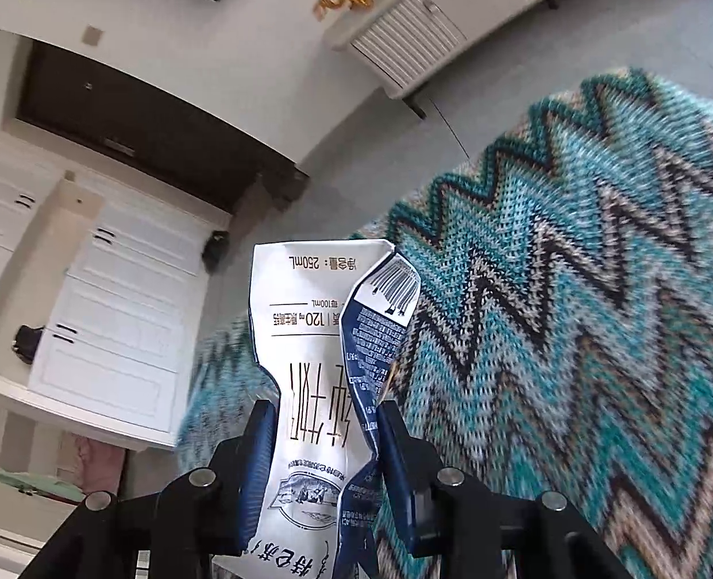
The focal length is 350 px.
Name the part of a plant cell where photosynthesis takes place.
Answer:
The chloroplast
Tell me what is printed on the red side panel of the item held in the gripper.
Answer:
The side panel is actually blue, and it has small white print and a barcode on it.
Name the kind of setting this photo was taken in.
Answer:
Inside a home
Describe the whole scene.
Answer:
A black gripper holds a crumpled white and blue drink carton, which appears upside down, in an indoor room. Below it is a fabric with a teal, black and cream zigzag pattern, and a grey floor is visible beyond. White cabinets, a dark door and a pale wall are in the background, all seen at a tilt.
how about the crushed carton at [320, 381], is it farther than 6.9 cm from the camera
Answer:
Yes
